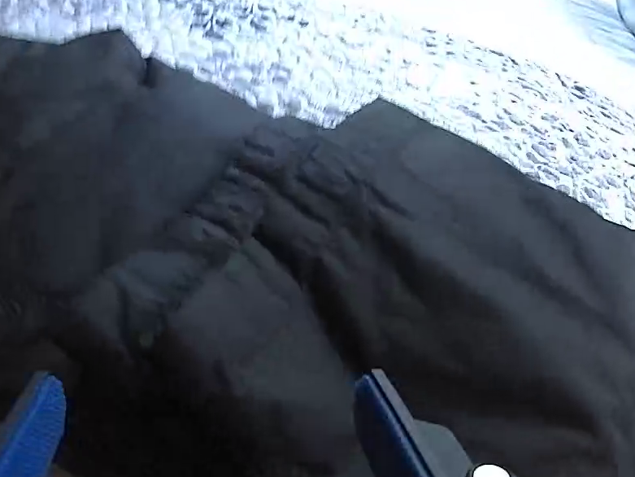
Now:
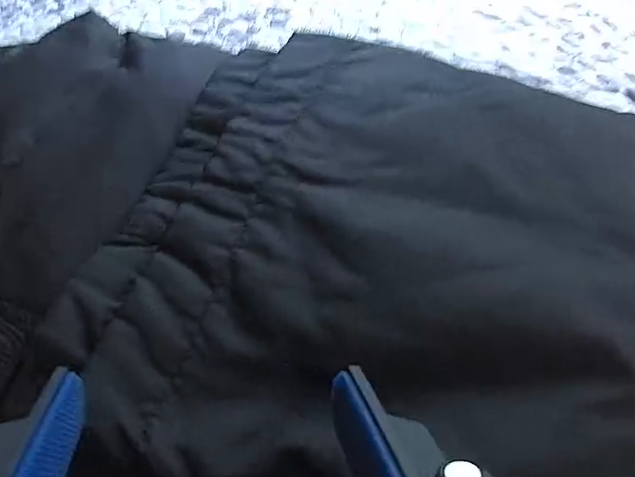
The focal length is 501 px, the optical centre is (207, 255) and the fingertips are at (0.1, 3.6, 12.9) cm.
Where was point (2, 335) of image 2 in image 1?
[0, 305]
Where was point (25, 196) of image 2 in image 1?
[36, 183]
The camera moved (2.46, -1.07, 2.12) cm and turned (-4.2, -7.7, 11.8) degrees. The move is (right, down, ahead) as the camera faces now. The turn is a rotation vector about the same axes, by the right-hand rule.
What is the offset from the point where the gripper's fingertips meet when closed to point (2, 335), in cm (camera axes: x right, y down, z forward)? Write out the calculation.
Same point in image 1: (0, 305)
Lens distortion: noticeable, but triangulation still works here
Corrected for the turn = (0, 305) rotated by (4.2, 7.7, -11.8) degrees = (86, 299)
Parallax in x = 86 − 2 = 84 px
Pixels from centre = 86 − 207 = -121 px
Depth = (focal length × move right − pixels from centre × move ahead) / parallax = (501 × 2.46 − (-121) × 2.12) / 84 = (1232.46 − (-256.52)) / 84 = 1488.98 / 84 = 17.7 cm
Right of the camera ≈ -7.8 cm
Down from the camera ≈ 3.1 cm
Offset = (right, down, depth) − fingertips = (-7.8, 3.1, 17.7) − (0.1, 3.6, 12.9) = (-7.9, -0.5, 4.8) cm
Would the fingertips close on that exact spot? no
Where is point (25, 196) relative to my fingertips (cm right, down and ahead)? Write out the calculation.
Same point in image 1: (36, 183)
Lens distortion: small
Corrected for the turn = (36, 183) rotated by (4.2, 7.7, -11.8) degrees = (92, 178)
Parallax in x = 92 − 25 = 67 px
Pixels from centre = 92 − 207 = -115 px
Depth = (focal length × move right − pixels from centre × move ahead) / parallax = (501 × 2.46 − (-115) × 2.12) / 67 = (1232.46 − (-243.8)) / 67 = 1476.26 / 67 = 22.0 cm
Right of the camera ≈ -8.4 cm
Down from the camera ≈ -2.7 cm
Offset = (right, down, depth) − fingertips = (-8.4, -2.7, 22.0) − (0.1, 3.6, 12.9) = (-8.5, -6.3, 9.1) cm
Would the fingertips close on that exact spot? no
